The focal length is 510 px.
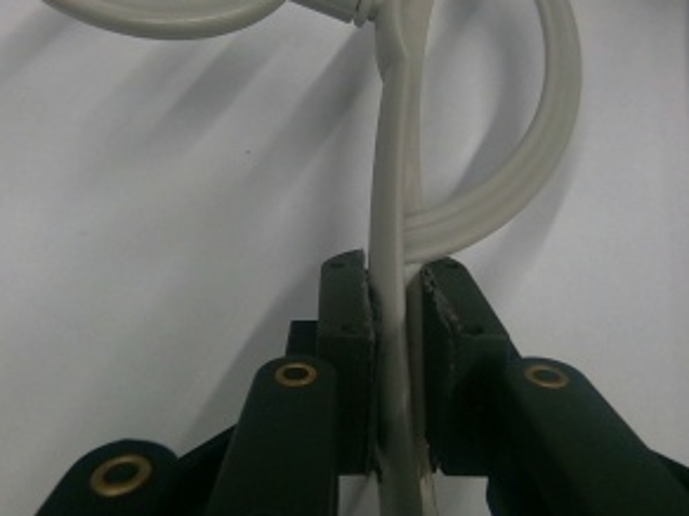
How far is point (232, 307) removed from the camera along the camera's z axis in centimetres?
12.3

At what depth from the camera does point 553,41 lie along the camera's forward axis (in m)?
0.13

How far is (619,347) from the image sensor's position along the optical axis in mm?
121

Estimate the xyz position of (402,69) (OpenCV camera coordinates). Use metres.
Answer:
(0.012, -0.041, 0.111)

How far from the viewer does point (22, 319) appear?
0.399 feet

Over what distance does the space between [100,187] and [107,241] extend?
0.054 feet

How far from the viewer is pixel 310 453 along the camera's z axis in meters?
0.06

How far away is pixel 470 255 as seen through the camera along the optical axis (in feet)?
0.41

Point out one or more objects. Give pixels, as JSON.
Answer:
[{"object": "hanger", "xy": [392, 156]}]

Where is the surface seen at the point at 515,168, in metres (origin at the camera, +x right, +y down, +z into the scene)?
(0.036, -0.019, 0.108)

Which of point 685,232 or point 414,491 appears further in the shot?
point 685,232

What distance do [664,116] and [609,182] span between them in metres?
0.03

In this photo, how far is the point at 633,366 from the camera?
119mm

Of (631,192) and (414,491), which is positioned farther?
(631,192)

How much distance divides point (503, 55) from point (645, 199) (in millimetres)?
59

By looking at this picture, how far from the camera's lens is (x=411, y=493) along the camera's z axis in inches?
3.16

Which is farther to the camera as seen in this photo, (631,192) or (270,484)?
(631,192)

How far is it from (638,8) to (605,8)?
0.42 inches
